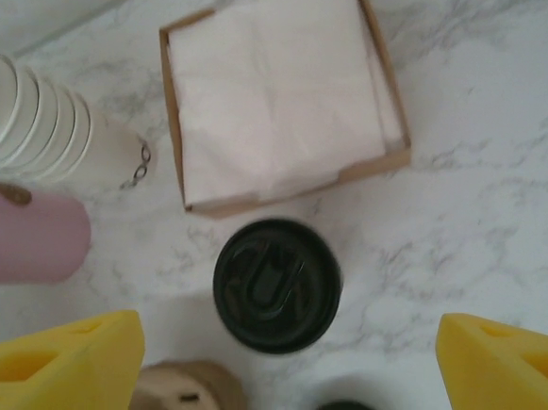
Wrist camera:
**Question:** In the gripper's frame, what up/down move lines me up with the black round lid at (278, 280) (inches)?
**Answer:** Move 3.2 in down.

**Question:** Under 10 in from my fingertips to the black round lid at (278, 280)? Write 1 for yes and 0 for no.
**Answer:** 1

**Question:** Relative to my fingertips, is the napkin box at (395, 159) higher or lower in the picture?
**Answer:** In the picture, the napkin box at (395, 159) appears higher than the fingertips.

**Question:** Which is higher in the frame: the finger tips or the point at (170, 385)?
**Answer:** The finger tips are higher in the frame.

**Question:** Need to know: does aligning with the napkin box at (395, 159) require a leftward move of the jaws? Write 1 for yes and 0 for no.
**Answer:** 0

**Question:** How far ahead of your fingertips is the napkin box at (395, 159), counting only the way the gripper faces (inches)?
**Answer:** It's 8.9 in.

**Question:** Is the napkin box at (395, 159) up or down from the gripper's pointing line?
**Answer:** It's down.

